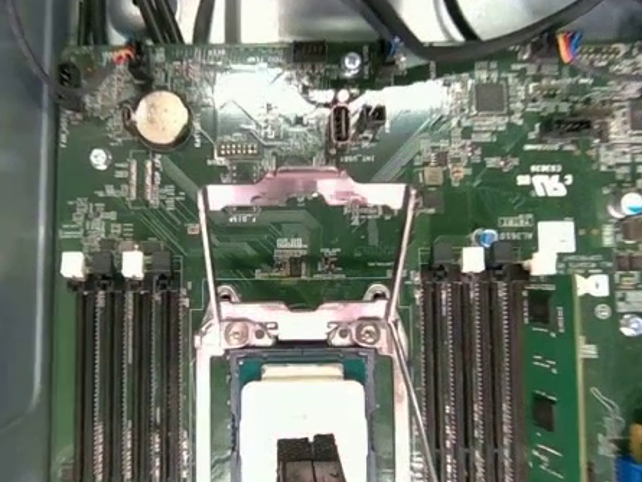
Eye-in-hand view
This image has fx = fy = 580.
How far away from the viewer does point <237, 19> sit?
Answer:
~23.1cm
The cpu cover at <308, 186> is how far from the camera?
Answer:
~21.0cm
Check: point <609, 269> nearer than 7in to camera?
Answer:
nope
